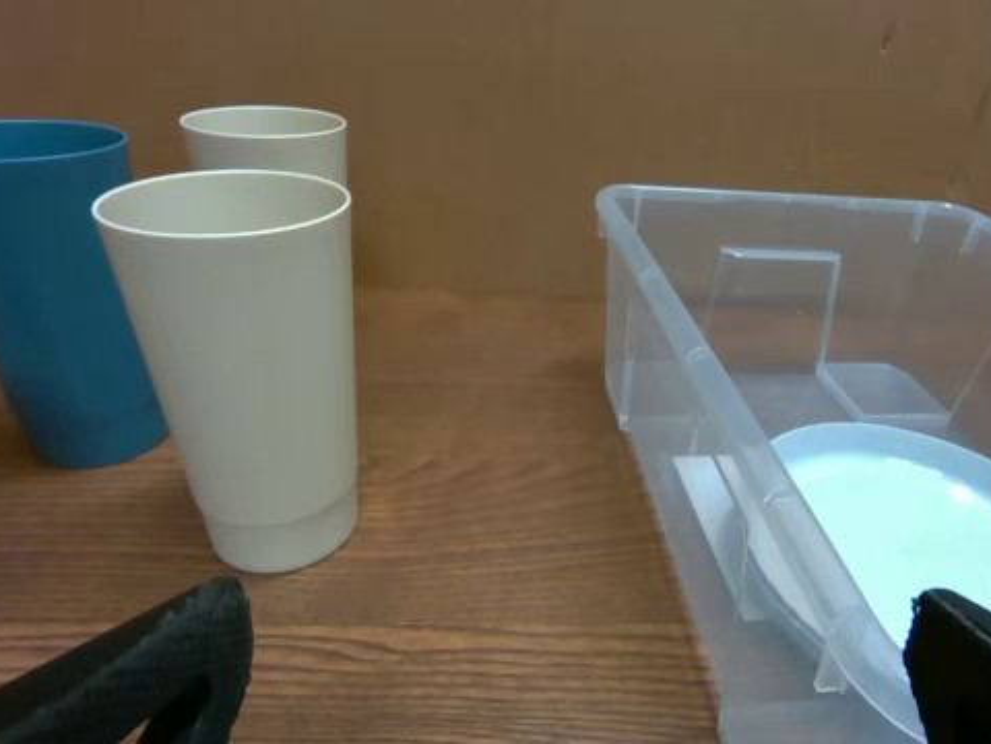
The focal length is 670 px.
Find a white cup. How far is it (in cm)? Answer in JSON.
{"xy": [285, 143], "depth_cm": 36.0}
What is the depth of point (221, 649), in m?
0.087
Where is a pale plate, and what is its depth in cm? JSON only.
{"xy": [938, 523], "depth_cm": 34.8}
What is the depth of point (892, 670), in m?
0.137
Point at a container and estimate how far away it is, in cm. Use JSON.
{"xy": [882, 313], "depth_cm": 50.6}
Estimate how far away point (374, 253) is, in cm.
59.0
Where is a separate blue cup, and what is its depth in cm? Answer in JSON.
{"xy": [15, 174], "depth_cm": 27.8}
